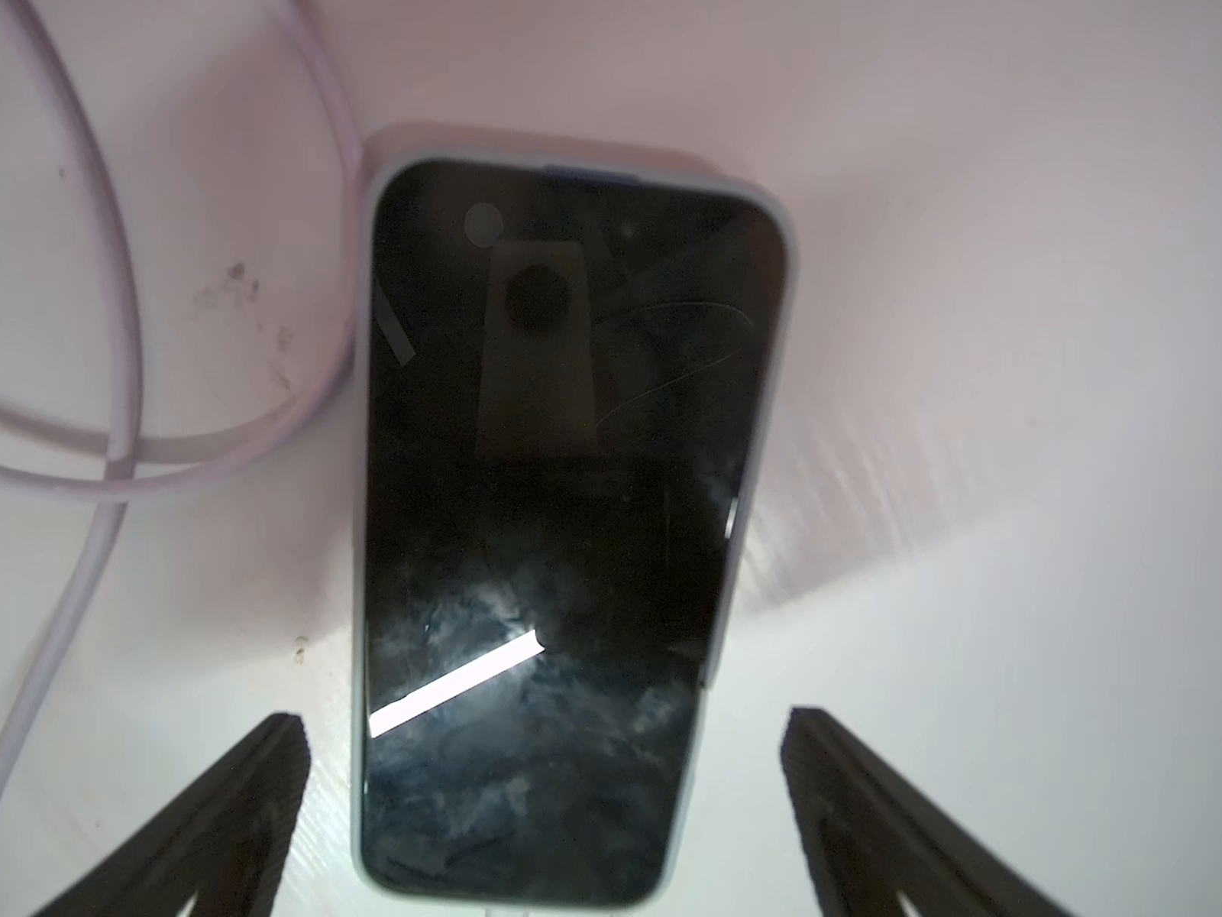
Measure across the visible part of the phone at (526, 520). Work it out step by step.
True size ≈ 7.6 cm
Edges: (357, 510), (745, 534)
Size in the image = sqrt((745 - 357)^2 + (534 - 510)^2) = 389 px
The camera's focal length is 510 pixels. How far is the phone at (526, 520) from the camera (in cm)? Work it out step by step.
Distance = focal length * true size / size in the image = 510 * 7.6 / 389 = 10.0 cm
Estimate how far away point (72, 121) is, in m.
0.09
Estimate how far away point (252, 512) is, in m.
0.11
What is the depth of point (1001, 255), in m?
0.10
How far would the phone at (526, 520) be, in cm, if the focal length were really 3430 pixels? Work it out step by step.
Distance = focal length * true size / size in the image = 3430 * 7.6 / 389 = 67.0 cm
